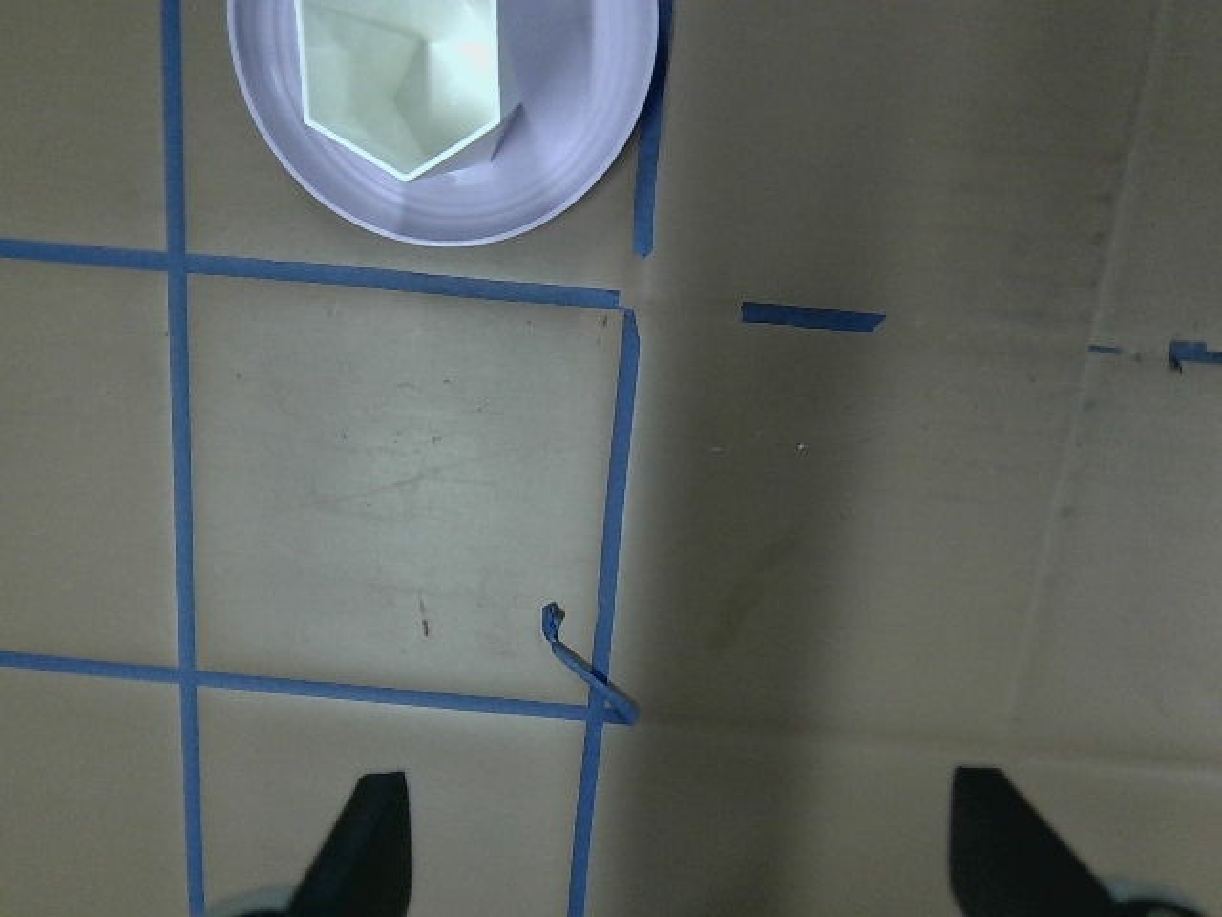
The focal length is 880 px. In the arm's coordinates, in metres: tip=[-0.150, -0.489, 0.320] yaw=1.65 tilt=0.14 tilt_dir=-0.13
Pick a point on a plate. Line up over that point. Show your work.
Plate: pixel (583, 52)
Spot straight below the gripper: (655, 426)
Error right in the picture ≈ -0.036 m
Error up in the picture ≈ 0.186 m
Picture right, in the arm's axes = (cos(yaw), sin(yaw)) = (cos(1.65), sin(1.65)) = (-0.079, 0.997)
Picture up, in the arm's axes = (-sin(yaw), cos(yaw)) = (-0.997, -0.079)
Move = error right × picture right + error up × picture up = -0.036 × (-0.079, 0.997) + 0.186 × (-0.997, -0.079) = (-0.183, -0.051) m
Target = tip + move = (-0.150, -0.489) + (-0.183, -0.051) = (-0.333, -0.540) m
Length of the move = √((-0.183)² + (-0.051)²) = 0.190 m
Already lined up (within 0.02 m)? 0.190 ≥ 0.02, so no
